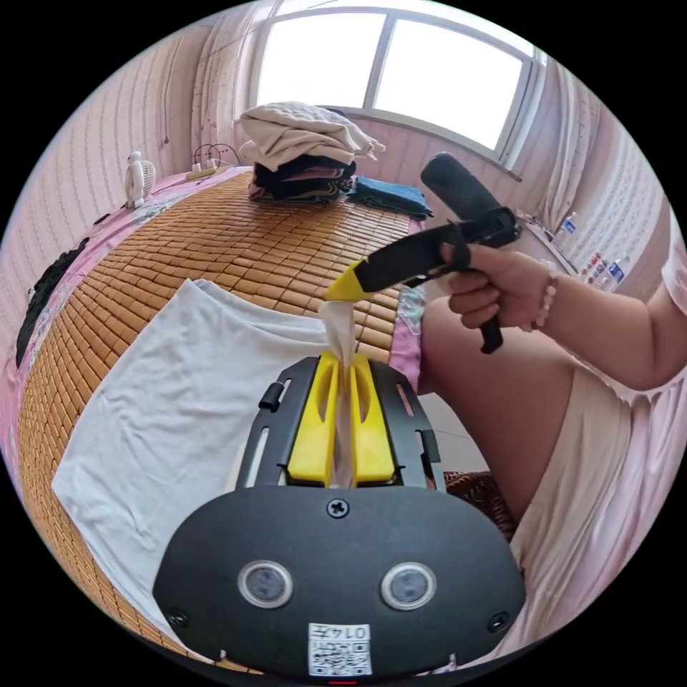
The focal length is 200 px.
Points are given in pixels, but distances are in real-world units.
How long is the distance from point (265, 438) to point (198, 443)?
0.597ft

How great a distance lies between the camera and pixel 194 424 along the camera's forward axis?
18.2 cm

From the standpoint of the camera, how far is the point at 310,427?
0.075 meters

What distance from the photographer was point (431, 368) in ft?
1.101

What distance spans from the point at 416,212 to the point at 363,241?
0.349 m

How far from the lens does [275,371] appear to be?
0.766 ft

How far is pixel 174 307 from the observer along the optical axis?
25.5cm

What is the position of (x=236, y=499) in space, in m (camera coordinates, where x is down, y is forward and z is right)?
(0.044, 0.044, -0.033)

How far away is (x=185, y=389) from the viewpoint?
199 millimetres

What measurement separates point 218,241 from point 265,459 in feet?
1.695

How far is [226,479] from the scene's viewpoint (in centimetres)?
16.0

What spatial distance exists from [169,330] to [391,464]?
1.100 feet

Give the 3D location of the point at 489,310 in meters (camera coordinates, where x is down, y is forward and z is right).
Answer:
(-0.034, 0.144, 0.121)

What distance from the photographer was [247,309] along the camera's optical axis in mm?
280

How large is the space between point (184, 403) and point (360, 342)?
244 millimetres

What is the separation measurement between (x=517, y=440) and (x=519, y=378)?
0.082 m

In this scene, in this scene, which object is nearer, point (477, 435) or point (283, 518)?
point (283, 518)

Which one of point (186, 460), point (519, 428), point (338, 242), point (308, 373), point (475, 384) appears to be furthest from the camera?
point (338, 242)

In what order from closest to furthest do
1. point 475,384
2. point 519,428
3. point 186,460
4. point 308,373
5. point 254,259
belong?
point 308,373
point 186,460
point 519,428
point 475,384
point 254,259

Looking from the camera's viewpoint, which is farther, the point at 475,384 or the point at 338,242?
the point at 338,242

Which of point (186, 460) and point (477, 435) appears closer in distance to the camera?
point (186, 460)

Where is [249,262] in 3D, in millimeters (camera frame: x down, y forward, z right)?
(-173, 343, -190)

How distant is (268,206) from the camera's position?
1.668 feet
